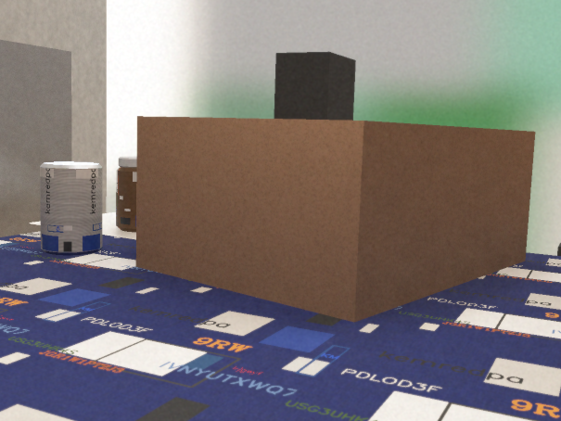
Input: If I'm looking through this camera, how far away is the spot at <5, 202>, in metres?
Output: 1.175
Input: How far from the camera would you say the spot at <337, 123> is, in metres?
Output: 0.550
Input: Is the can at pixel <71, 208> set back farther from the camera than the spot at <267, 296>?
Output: Yep
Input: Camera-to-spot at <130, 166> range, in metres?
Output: 0.973
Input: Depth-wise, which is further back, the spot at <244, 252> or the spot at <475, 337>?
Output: spot at <244, 252>
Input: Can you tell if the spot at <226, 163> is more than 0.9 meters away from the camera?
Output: Nope
